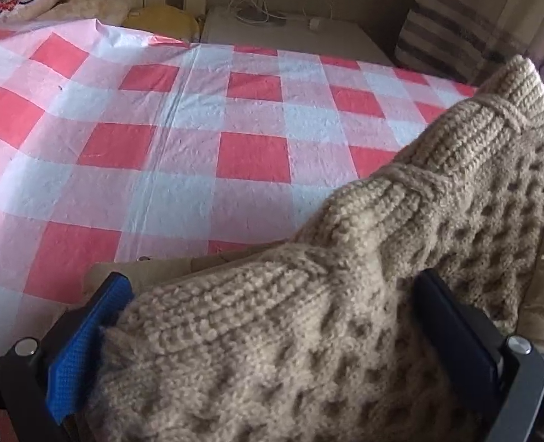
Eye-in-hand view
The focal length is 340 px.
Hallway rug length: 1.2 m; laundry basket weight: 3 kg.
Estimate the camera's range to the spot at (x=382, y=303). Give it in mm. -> From the lens, the spot at (x=382, y=303) is about 106 mm away.
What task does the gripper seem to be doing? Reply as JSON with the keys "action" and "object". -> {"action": "gripping or lifting", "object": "knitted garment"}
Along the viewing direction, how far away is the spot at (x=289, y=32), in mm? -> Measured from the camera, the spot at (x=289, y=32) is 845 mm away.
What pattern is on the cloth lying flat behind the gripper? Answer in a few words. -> Red and white checks
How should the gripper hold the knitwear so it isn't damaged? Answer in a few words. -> Gently, without snagging or stretching the yarn
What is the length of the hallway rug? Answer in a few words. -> 1.2 m
